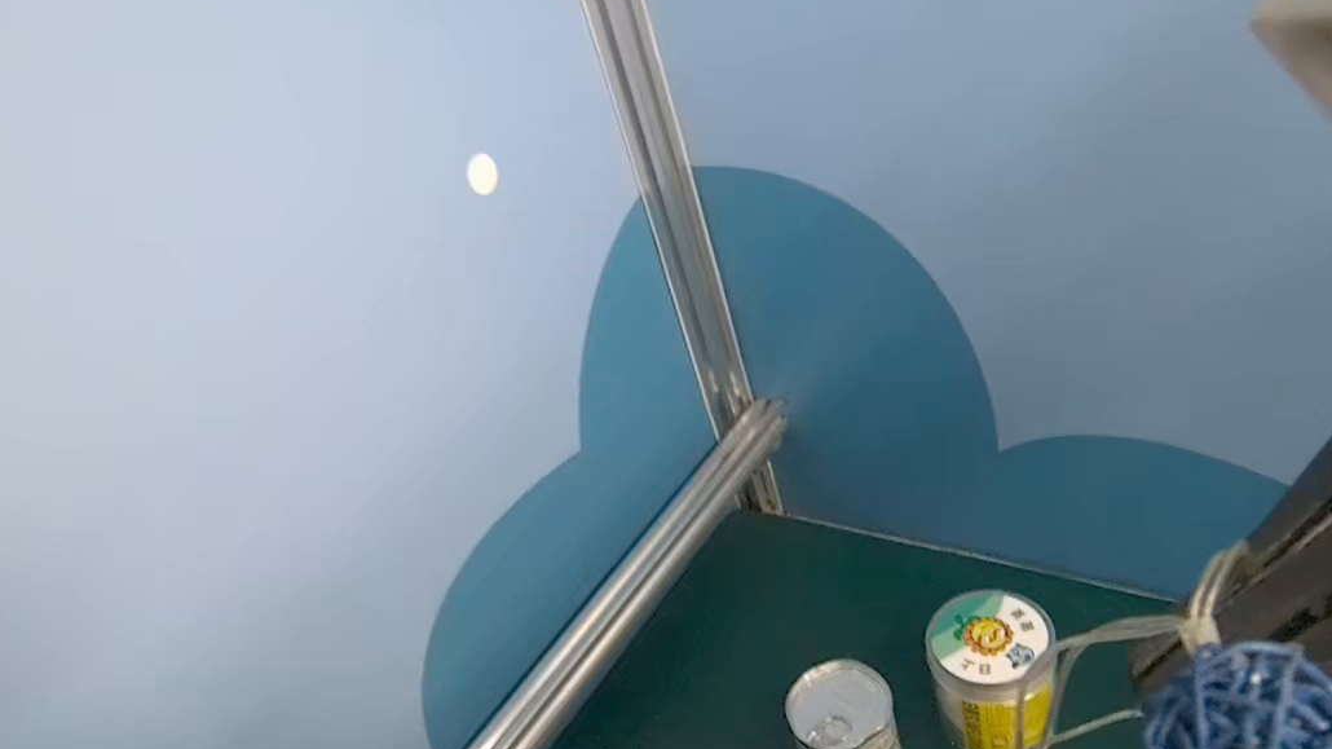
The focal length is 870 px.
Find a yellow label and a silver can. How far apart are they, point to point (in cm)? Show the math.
Yellow label: at (982, 716), depth ≈ 58.7 cm
Silver can: at (843, 727), depth ≈ 59.8 cm
Difference across the image ≈ 9.2 cm
Depth difference = 59.8 − 58.7 = 1.1 cm
Distance = √(difference across the image² + depth difference²) = √(9.2² + 1.1²) = 9.3 cm
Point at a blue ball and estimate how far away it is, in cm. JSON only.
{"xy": [1257, 748], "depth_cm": 13.5}
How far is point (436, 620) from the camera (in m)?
0.63
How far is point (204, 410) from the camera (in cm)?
47.7
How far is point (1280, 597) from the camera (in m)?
0.15
